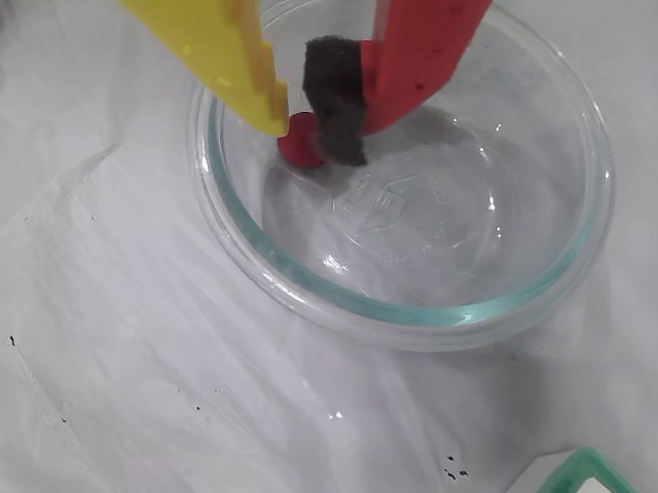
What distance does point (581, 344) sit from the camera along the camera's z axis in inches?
5.52

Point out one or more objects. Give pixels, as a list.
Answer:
- dark red ball (300,140)
- glass bowl (412,309)
